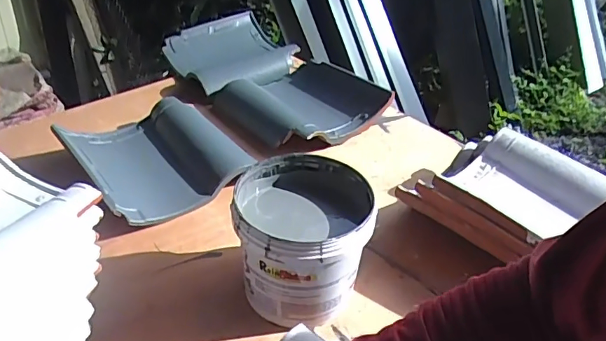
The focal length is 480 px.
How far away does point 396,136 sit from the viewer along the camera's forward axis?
1.144 meters

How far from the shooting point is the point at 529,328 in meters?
0.395

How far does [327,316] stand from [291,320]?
0.056m

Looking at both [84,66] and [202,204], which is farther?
[84,66]

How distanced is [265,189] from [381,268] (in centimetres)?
23.9

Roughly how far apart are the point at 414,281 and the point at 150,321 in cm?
42.6

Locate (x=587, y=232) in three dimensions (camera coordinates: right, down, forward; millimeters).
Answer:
(205, 45, 346)

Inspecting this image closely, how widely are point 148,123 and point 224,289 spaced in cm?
48.7

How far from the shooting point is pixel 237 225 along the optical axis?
2.092 ft

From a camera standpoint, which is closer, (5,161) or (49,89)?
(5,161)

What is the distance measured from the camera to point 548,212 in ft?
2.853

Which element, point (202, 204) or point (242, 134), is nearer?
point (202, 204)

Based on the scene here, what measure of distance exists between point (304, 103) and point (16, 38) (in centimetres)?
130.3

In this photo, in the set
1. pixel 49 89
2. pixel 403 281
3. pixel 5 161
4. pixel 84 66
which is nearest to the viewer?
pixel 5 161

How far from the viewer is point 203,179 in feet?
2.954

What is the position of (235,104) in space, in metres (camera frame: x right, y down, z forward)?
(-0.161, -0.158, 1.150)

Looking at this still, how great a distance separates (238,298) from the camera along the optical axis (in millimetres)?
773

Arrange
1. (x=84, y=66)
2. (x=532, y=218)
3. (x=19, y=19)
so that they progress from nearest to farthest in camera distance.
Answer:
(x=532, y=218) → (x=19, y=19) → (x=84, y=66)

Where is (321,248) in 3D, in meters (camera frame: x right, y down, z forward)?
(0.023, 0.096, 0.595)

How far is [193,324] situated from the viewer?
0.765 m

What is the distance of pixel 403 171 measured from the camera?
3.360ft

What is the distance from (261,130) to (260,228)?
1.689ft

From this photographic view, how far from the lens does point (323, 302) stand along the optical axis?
0.675 meters
